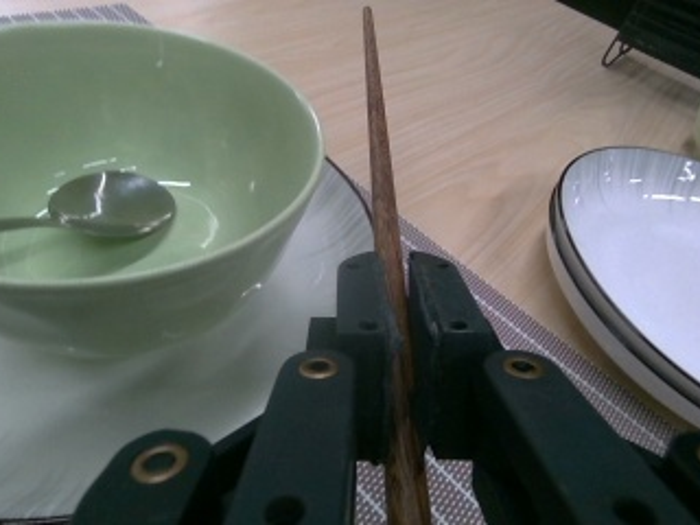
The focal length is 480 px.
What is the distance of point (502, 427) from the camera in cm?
6.3

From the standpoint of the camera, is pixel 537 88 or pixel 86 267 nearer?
pixel 86 267

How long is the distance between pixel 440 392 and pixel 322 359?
20mm

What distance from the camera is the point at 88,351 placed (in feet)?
0.41

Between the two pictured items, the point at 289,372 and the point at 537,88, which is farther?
the point at 537,88

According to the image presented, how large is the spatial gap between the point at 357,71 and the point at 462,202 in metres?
0.15

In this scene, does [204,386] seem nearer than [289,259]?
Yes

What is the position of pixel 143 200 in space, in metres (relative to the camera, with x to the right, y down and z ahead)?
(-0.080, -0.024, 0.183)

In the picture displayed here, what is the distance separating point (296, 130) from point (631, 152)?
210 millimetres

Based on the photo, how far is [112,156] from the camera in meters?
0.19

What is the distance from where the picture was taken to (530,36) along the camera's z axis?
48.1 cm

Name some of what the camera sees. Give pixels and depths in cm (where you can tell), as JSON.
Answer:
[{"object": "chopstick", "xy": [381, 187]}, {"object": "spoon", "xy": [103, 206], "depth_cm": 17.0}]

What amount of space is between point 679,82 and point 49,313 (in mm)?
596

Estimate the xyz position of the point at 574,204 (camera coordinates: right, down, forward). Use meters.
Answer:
(0.116, -0.030, 0.246)

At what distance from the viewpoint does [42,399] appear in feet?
0.47

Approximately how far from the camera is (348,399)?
64 millimetres

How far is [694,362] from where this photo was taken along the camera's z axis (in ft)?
0.69

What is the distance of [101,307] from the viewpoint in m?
0.10
